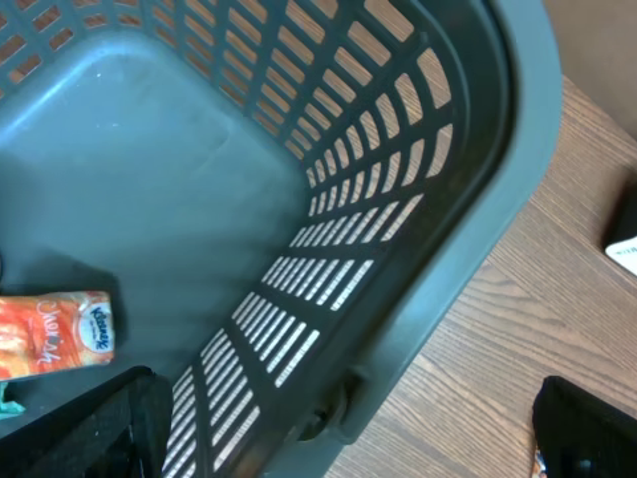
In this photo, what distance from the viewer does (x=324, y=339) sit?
16.4 centimetres

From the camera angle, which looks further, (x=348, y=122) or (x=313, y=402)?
(x=348, y=122)

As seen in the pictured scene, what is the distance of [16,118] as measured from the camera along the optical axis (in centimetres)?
34.1

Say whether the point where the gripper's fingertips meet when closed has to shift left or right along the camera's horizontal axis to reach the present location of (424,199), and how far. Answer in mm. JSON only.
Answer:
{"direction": "right", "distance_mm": 39}

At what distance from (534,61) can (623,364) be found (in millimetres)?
483

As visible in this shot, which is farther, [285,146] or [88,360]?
[285,146]

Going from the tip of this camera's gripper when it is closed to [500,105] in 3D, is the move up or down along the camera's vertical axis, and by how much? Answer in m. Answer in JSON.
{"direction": "up", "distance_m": 0.084}

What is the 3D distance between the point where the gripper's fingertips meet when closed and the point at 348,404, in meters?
0.037

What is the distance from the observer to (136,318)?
352mm

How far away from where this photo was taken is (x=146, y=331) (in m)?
0.353

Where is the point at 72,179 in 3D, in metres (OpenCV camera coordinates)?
(-0.192, -0.046, 0.350)

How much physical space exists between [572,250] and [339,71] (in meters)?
0.385

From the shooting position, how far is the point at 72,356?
0.305 meters

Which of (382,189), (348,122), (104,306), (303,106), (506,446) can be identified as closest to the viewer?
(382,189)

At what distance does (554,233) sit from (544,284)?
0.201 ft

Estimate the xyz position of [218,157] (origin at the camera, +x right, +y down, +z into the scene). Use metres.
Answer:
(-0.085, -0.070, 0.376)

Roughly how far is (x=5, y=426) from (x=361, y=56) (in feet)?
1.172

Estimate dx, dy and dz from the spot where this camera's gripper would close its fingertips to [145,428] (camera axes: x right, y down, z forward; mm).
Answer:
(-41, 5, -3)

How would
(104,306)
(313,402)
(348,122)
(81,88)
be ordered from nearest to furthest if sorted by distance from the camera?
(313,402), (348,122), (104,306), (81,88)

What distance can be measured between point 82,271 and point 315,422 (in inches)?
11.15

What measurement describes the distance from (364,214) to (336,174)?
0.087 meters

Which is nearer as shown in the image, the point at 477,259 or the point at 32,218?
the point at 477,259

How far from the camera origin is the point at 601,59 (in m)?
0.473

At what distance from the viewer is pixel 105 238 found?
352 mm

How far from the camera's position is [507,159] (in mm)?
146

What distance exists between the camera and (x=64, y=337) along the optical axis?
303mm

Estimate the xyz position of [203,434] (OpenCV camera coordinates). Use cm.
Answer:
(-5.4, 9.2, 20.6)
